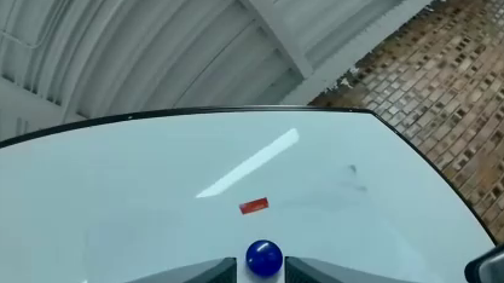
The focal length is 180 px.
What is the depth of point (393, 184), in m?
0.235
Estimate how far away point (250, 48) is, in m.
1.318
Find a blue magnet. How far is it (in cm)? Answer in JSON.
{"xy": [265, 258], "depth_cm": 12.7}
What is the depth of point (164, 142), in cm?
20.0
